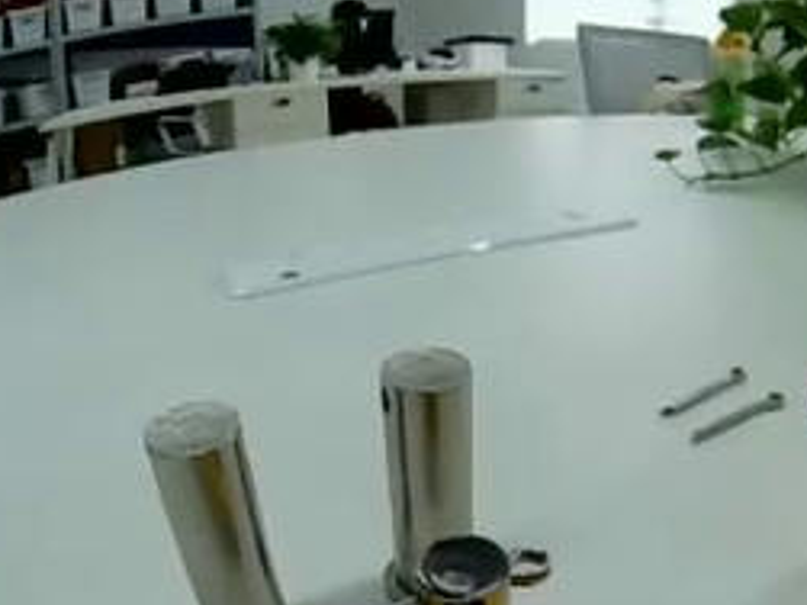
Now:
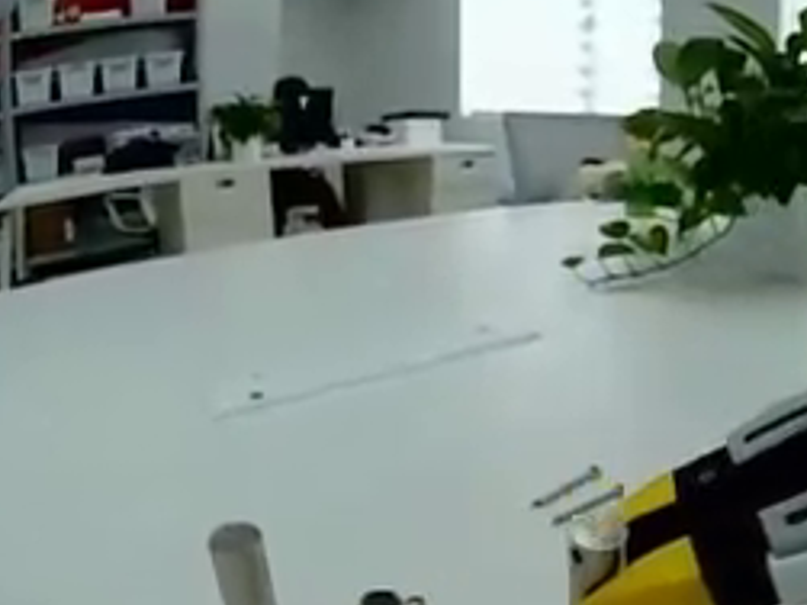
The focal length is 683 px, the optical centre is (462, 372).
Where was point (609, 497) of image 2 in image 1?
[758, 409]
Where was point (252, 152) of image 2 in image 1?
[309, 73]
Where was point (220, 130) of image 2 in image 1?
[276, 51]
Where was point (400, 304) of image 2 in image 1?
[469, 190]
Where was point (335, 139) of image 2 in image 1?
[397, 62]
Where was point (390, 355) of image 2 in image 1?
[459, 237]
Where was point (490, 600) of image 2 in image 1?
[613, 547]
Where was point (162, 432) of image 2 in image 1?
[168, 317]
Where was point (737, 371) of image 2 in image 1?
out of view
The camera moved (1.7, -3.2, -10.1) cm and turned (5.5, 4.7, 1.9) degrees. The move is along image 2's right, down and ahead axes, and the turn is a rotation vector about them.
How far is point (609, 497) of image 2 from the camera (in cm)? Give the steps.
Same point in image 1: (758, 409)
Lens distortion: too large to triangulate
Depth ≈ 35.2 cm
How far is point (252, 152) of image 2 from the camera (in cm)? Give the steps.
Same point in image 1: (309, 73)
Lens distortion: too large to triangulate
Depth ≈ 316.5 cm
